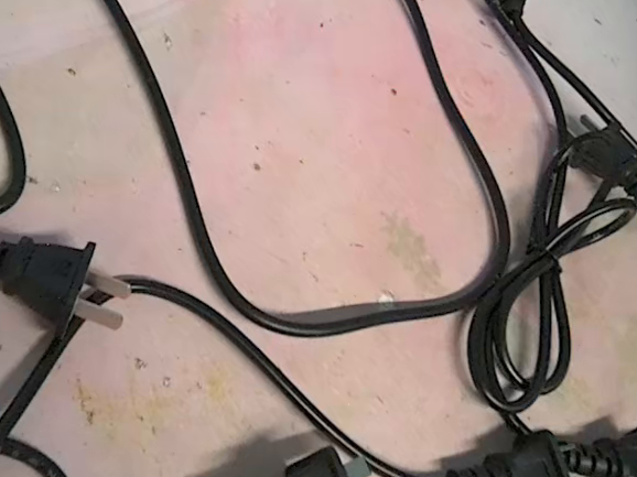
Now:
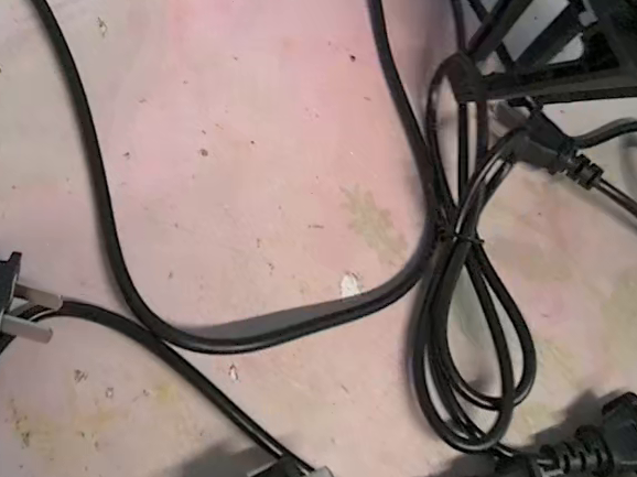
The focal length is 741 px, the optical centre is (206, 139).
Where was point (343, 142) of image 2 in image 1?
[383, 168]
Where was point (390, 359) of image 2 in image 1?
[426, 372]
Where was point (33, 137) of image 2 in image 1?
[103, 137]
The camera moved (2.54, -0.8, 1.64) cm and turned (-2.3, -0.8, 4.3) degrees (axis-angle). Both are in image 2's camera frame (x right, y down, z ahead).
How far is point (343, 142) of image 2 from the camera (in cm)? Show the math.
Same point in image 1: (383, 168)
Lens distortion: small
With the camera's turn undone = (383, 168) rotated by (2.3, 0.8, -4.3) degrees = (394, 125)
Shift in x = 394 - 343 = 51 px
Pixels from centre = 394 - 206 = 188 px
Depth = (focal length * move right - pixels from centre * move ahead) / shift = (741 * 2.54 - 188 * 1.64) / 51 = (1882.14 - 308.32) / 51 = 1573.82 / 51 = 30.9 cm
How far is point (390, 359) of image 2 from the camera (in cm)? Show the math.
Same point in image 1: (426, 372)
Lens distortion: small, but non-square pixels can throw off triangulation
Estimated depth: about 26.8 cm
